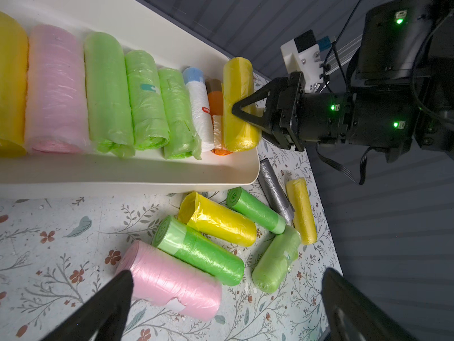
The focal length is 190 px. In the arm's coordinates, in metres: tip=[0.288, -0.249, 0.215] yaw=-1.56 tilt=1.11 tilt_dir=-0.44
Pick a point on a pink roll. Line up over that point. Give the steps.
Pink roll: at (170, 283)
Going straight down, the gripper lands at: (116, 276)
Error right in the image ≈ 0.048 m
Error up in the image ≈ -0.007 m
Image right, in the arm's axes = (cos(yaw), sin(yaw)) = (cos(-1.56), sin(-1.56)) = (0.011, -1.000)
Image up, in the arm's axes = (-sin(yaw), cos(yaw)) = (1.000, 0.011)
Move = error right × image right + error up × image up = 0.048 × (0.011, -1.000) + (-0.007) × (1.000, 0.011) = (-0.006, -0.048) m
New position = tip + move = (0.288, -0.249) + (-0.006, -0.048) = (0.282, -0.297) m
Distance to move = √((-0.006)² + (-0.048)²) = 0.048 m
Lined up already (within 0.02 m)? 0.048 ≥ 0.02, so no
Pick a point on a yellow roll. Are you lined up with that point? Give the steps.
Yellow roll: at (208, 217)
Going straight down, the gripper lands at: (116, 276)
Error right in the image ≈ 0.096 m
Error up in the image ≈ 0.073 m
Image right, in the arm's axes = (cos(yaw), sin(yaw)) = (cos(-1.56), sin(-1.56)) = (0.011, -1.000)
Image up, in the arm's axes = (-sin(yaw), cos(yaw)) = (1.000, 0.011)
Move = error right × image right + error up × image up = 0.096 × (0.011, -1.000) + 0.073 × (1.000, 0.011) = (0.074, -0.095) m
New position = tip + move = (0.288, -0.249) + (0.074, -0.095) = (0.362, -0.344) m
Distance to move = √(0.074² + (-0.095)²) = 0.120 m
Lined up (within 0.02 m)? 0.120 ≥ 0.02, so no
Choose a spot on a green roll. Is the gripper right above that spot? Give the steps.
Green roll: at (242, 201)
Going straight down, the gripper lands at: (116, 276)
Error right in the image ≈ 0.178 m
Error up in the image ≈ 0.114 m
Image right, in the arm's axes = (cos(yaw), sin(yaw)) = (cos(-1.56), sin(-1.56)) = (0.011, -1.000)
Image up, in the arm's axes = (-sin(yaw), cos(yaw)) = (1.000, 0.011)
Move = error right × image right + error up × image up = 0.178 × (0.011, -1.000) + 0.114 × (1.000, 0.011) = (0.116, -0.177) m
New position = tip + move = (0.288, -0.249) + (0.116, -0.177) = (0.404, -0.426) m
Distance to move = √(0.116² + (-0.177)²) = 0.212 m
Lined up (within 0.02 m)? 0.212 ≥ 0.02, so no
